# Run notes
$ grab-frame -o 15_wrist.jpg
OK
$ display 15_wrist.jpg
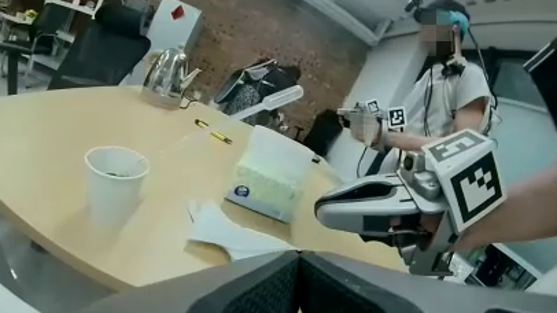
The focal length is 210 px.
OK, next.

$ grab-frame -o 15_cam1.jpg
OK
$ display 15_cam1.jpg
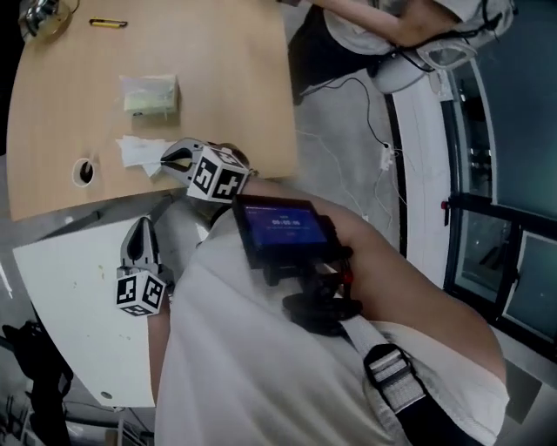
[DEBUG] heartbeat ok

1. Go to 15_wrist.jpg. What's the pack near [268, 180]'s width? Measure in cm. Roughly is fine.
12 cm
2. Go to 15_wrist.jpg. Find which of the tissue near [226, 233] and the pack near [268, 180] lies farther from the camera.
The pack
